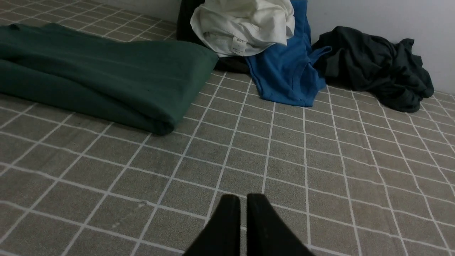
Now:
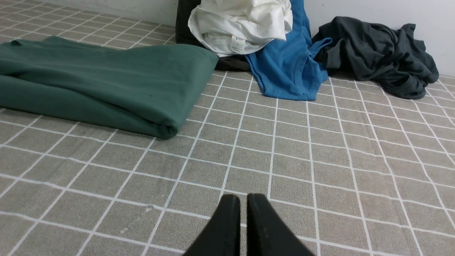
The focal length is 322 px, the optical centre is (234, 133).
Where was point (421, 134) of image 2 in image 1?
[414, 147]
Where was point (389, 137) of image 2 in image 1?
[383, 148]
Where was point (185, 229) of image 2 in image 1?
[177, 227]
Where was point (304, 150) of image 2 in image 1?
[299, 155]
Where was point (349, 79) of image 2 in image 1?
[346, 88]
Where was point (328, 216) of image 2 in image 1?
[320, 222]
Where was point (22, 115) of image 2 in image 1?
[17, 101]
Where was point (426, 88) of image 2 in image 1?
[420, 102]
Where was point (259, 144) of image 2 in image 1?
[254, 147]
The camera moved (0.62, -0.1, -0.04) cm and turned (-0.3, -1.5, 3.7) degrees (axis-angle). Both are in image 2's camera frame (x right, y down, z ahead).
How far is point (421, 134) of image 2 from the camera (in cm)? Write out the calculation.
Match in image 1: (414, 147)
Lens distortion: small
Corrected for the turn = (414, 147) rotated by (0.3, 1.5, -3.7) degrees = (426, 133)
Disparity in x = 426 - 421 = 5 px, too small to triangulate
Depth ≈ 47.3 cm
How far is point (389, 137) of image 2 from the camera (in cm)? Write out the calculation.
Match in image 1: (383, 148)
Lens distortion: small
Corrected for the turn = (383, 148) rotated by (0.3, 1.5, -3.7) degrees = (394, 136)
Disparity in x = 394 - 389 = 5 px, too small to triangulate
Depth ≈ 45.7 cm
